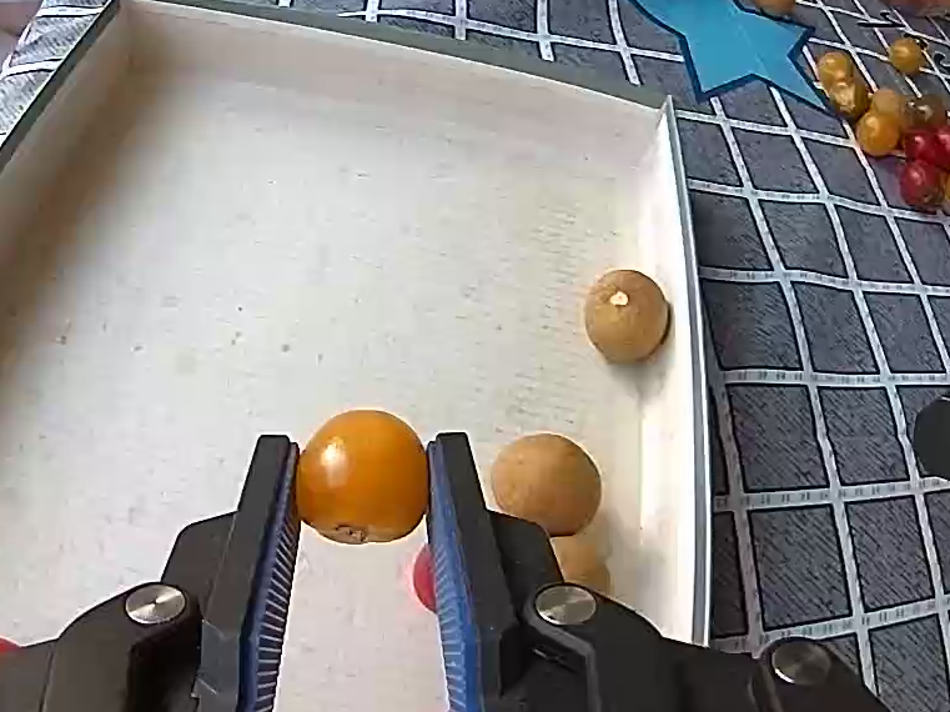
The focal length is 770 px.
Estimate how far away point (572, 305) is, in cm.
23.9
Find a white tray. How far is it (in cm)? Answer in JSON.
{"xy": [159, 29], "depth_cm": 27.9}
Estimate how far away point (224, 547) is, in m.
0.09
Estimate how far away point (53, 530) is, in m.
0.18
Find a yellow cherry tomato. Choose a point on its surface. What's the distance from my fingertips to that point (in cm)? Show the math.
Where the fingertips would meet: at (363, 460), depth ≈ 13.1 cm
Yellow cherry tomato: at (361, 474), depth ≈ 11.3 cm
Forward = object depth − fingertip depth = 11.3 − 13.1 = -1.8 cm
Right of the fingertips ≈ 0.0 cm
Down from the fingertips ≈ -0.2 cm
Straight-line distance = √(forward² + right² + down²) = √((-1.8)² + 0.0² + (-0.2)²) = 1.8 cm
